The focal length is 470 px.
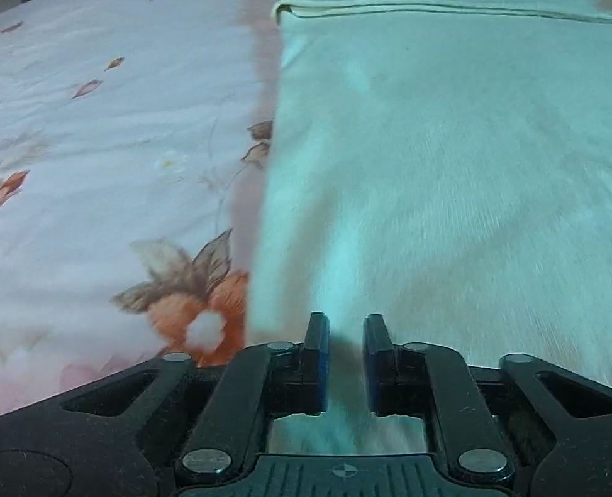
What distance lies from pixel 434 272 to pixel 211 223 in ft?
0.356

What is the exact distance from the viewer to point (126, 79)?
0.349 meters

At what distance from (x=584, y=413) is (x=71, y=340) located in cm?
19.3

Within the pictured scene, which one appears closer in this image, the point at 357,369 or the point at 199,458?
the point at 199,458

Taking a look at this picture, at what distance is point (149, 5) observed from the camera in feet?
1.578

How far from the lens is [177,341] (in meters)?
0.185

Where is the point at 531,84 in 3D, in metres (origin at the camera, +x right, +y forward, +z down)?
(0.154, 0.284, -0.112)

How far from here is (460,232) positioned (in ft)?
0.670

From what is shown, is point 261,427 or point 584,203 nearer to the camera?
point 261,427

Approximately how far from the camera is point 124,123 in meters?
0.302

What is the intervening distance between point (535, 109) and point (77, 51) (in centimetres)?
42.8

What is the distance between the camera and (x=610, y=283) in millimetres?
174

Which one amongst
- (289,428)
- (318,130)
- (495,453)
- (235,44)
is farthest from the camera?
(235,44)

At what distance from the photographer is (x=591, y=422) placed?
6.2 cm

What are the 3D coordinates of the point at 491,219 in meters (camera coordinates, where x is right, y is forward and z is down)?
(0.086, 0.207, -0.013)

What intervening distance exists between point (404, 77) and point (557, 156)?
0.121 metres

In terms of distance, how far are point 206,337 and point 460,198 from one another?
0.133 m

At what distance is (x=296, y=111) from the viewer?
0.281 m

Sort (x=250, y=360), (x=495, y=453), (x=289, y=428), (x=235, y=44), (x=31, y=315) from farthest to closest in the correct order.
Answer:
(x=235, y=44)
(x=31, y=315)
(x=289, y=428)
(x=250, y=360)
(x=495, y=453)

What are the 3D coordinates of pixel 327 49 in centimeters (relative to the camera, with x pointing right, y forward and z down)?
(1.5, 33.7, -15.1)

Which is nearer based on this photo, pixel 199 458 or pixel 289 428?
pixel 199 458

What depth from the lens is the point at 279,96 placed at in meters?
0.294

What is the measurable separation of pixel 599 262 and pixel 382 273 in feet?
0.329
